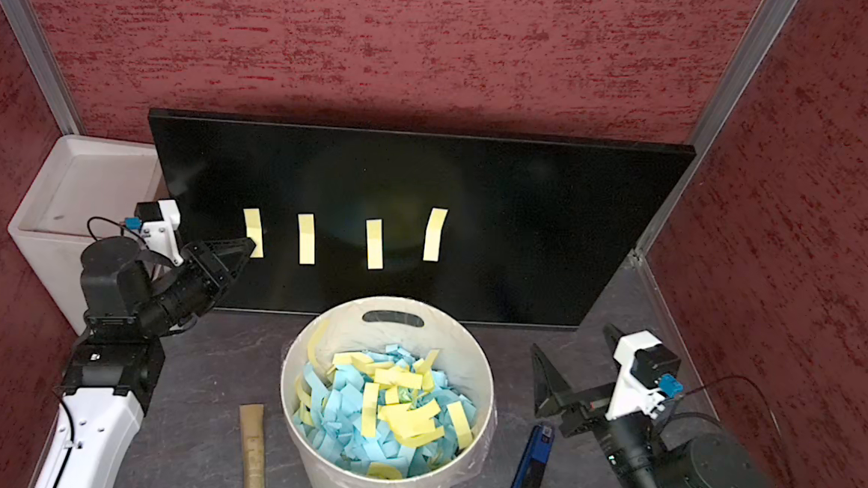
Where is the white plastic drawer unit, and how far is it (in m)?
(84, 194), 0.988 m
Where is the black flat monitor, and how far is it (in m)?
(494, 223), 1.236 m
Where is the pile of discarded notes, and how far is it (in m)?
(387, 412), 0.702 m
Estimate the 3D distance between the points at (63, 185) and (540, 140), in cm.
83.2
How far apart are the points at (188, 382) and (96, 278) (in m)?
0.526
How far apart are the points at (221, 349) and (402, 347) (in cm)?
40.8
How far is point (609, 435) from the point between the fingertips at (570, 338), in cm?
12.0
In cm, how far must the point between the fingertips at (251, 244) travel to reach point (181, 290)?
12.9
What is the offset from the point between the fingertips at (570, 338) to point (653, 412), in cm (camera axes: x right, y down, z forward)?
3.7, 6.1, -11.0
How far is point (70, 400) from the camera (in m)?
0.501
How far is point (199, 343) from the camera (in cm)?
106.0
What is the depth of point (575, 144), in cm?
62.3
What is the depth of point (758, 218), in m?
0.918
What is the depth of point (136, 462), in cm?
91.0
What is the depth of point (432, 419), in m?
0.709
